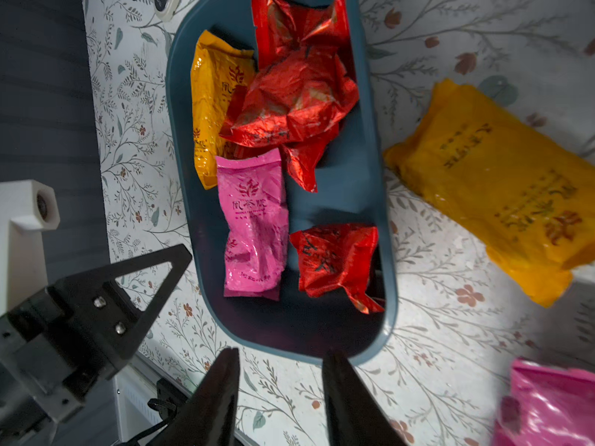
Camera-to-point at (266, 383) range in cm? Format: JSON -> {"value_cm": 28.5}
Report the point-to-point distance between the point at (105, 299) and the orange-yellow foil sachet located at (508, 184). In cm, please. Format: JSON -> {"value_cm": 24.6}
The point at (177, 64) vs the point at (504, 38): how much deeper into the scene is the first in cm? Format: JSON -> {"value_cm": 5.2}
